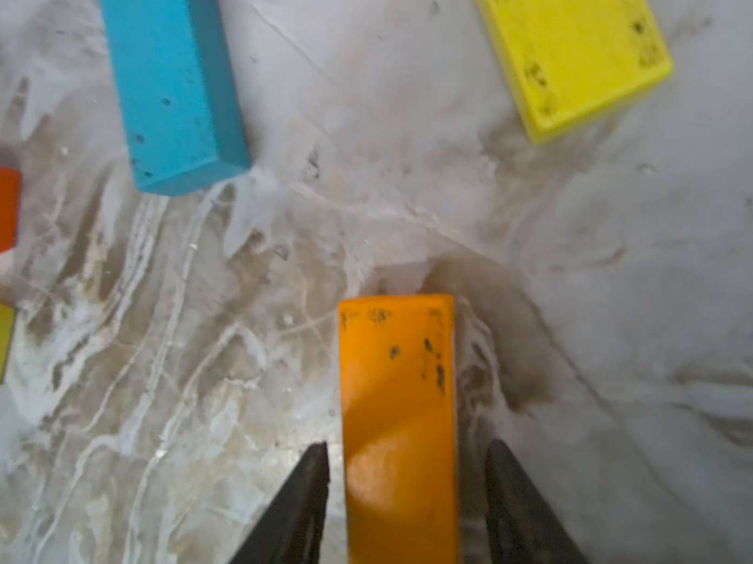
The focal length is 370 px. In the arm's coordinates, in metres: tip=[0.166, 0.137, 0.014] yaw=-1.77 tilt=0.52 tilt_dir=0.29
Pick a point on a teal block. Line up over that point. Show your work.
Teal block: at (165, 59)
Where the gripper would land: (410, 460)
Offset right in the image ~ -0.068 m
Offset up in the image ~ 0.100 m
Image right, in the arm's axes = (cos(yaw), sin(yaw)) = (cos(-1.77), sin(-1.77)) = (-0.198, -0.980)
Image up, in the arm's axes = (-sin(yaw), cos(yaw)) = (0.980, -0.198)
Move = offset right * image right + offset up * image up = -0.068 * (-0.198, -0.980) + 0.100 * (0.980, -0.198) = (0.111, 0.047) m
New position = tip + move = (0.166, 0.137) + (0.111, 0.047) = (0.277, 0.184) m
Length of the move = sqrt(0.111**2 + 0.047**2) = 0.121 m
Lined up to begin with (within 0.02 m)? 0.121 >= 0.02, so no
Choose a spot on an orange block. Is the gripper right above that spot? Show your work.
Orange block: at (397, 380)
Where the gripper would land: (410, 460)
Offset right in the image ~ -0.001 m
Offset up in the image ~ 0.023 m
Image right, in the arm's axes = (cos(yaw), sin(yaw)) = (cos(-1.77), sin(-1.77)) = (-0.198, -0.980)
Image up, in the arm's axes = (-sin(yaw), cos(yaw)) = (0.980, -0.198)
Move = offset right * image right + offset up * image up = -0.001 * (-0.198, -0.980) + 0.023 * (0.980, -0.198) = (0.023, -0.004) m
New position = tip + move = (0.166, 0.137) + (0.023, -0.004) = (0.189, 0.133) m
Length of the move = sqrt(0.023**2 + (-0.004)**2) = 0.023 m
Lined up (within 0.02 m)? 0.023 >= 0.02, so no
